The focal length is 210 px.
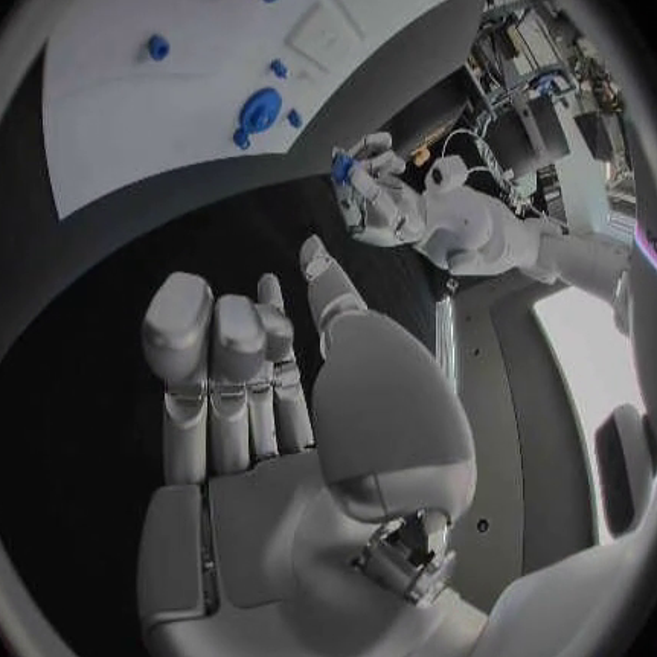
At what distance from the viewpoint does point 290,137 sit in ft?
1.029

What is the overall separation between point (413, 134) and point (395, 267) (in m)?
0.941

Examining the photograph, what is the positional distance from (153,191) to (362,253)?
127.1cm

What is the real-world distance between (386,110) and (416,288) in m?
1.919

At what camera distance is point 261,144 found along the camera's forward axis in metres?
0.271

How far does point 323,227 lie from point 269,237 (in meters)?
0.415

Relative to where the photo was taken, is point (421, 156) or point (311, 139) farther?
point (421, 156)

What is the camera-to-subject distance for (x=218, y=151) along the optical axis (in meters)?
0.215

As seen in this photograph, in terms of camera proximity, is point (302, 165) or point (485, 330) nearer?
point (302, 165)

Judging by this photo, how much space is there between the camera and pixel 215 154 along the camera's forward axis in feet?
0.702

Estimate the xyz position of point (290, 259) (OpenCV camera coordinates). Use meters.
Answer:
(-0.153, -0.225, 0.808)

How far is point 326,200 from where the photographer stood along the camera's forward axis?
1.190m

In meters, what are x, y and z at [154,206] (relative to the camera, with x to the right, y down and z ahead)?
(-0.234, -0.136, 0.197)

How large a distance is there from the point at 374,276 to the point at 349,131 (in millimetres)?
958

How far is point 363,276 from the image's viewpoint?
125.5cm

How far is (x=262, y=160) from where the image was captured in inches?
13.04

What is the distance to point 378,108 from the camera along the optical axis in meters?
0.428

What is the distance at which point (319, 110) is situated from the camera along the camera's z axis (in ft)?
0.978

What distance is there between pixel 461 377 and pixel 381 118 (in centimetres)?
192.3

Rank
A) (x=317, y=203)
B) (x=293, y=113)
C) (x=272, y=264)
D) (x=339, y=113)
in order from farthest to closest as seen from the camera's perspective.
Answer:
(x=317, y=203) > (x=272, y=264) > (x=339, y=113) > (x=293, y=113)

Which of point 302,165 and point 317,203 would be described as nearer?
point 302,165

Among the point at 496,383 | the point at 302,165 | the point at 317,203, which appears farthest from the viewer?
the point at 496,383

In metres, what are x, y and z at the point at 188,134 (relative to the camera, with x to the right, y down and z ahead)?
(-0.148, -0.170, 0.151)
